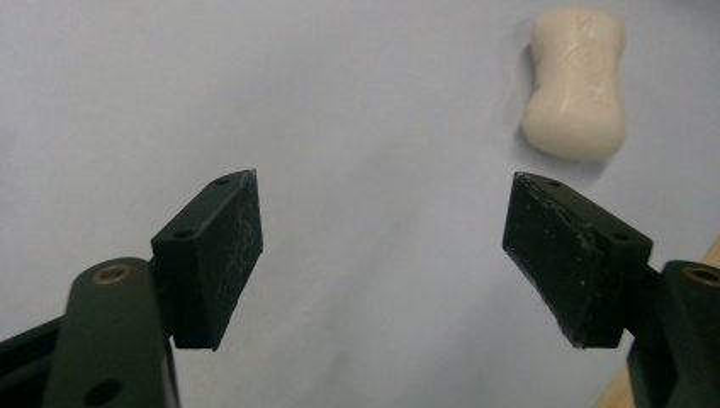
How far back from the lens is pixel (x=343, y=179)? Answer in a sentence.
As far as I can tell, pixel (x=343, y=179) is 7.8 inches from the camera.
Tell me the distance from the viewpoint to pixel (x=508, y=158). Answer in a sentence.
Pixel (x=508, y=158) is at a depth of 8.1 inches.
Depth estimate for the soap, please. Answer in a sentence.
The soap has a depth from the camera of 7.3 inches.
